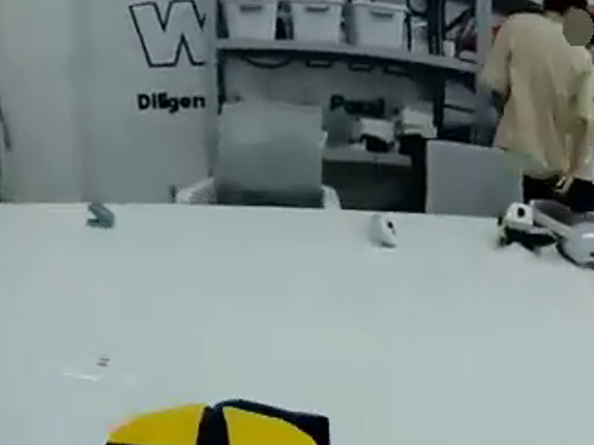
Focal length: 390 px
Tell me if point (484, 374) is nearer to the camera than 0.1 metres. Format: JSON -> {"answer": false}
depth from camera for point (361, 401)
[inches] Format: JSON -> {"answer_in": 9.0}
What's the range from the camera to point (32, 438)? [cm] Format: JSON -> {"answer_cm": 15.7}
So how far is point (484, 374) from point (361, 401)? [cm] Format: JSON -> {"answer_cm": 10.8}
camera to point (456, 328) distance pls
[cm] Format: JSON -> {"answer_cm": 29.5}
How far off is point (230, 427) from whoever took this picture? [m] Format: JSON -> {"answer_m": 0.093}
